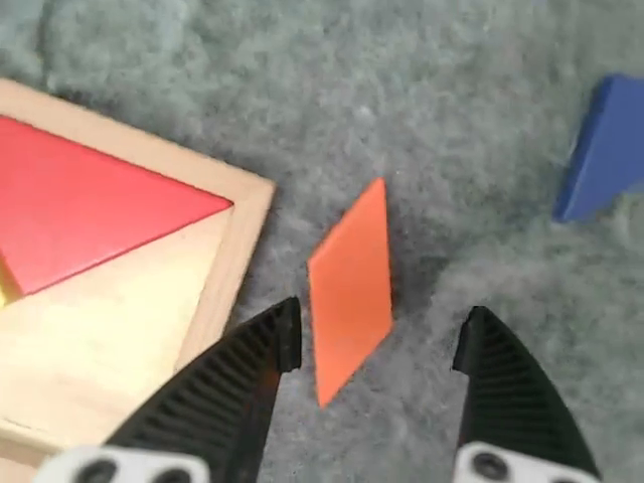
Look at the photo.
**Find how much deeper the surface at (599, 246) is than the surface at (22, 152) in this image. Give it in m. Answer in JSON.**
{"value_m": 0.022}

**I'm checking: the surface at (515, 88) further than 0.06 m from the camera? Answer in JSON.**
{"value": true}

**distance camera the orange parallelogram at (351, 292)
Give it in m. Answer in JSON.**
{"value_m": 0.143}

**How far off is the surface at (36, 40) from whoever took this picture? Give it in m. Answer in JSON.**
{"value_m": 0.136}

